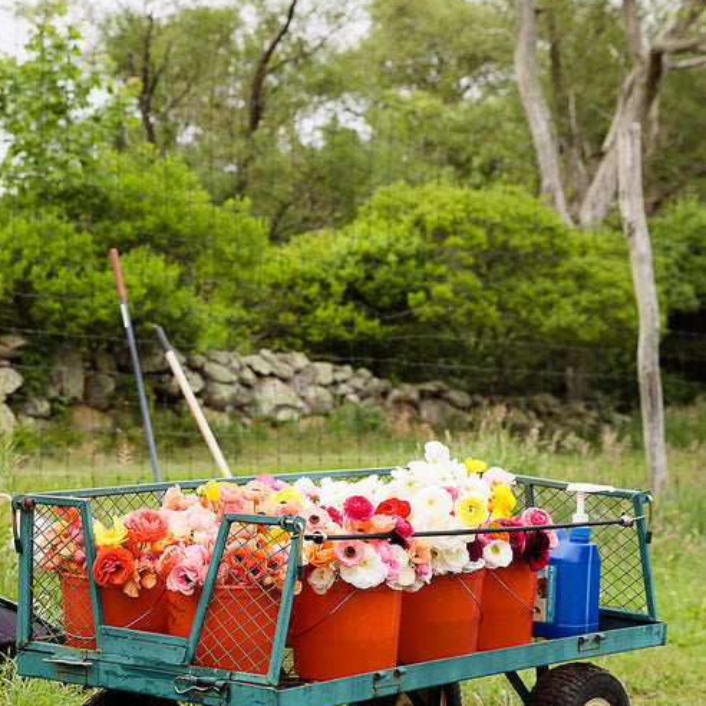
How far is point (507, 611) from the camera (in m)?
3.54
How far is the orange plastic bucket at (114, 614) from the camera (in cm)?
325.8
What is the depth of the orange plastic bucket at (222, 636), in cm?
299.6
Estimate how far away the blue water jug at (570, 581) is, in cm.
377.1
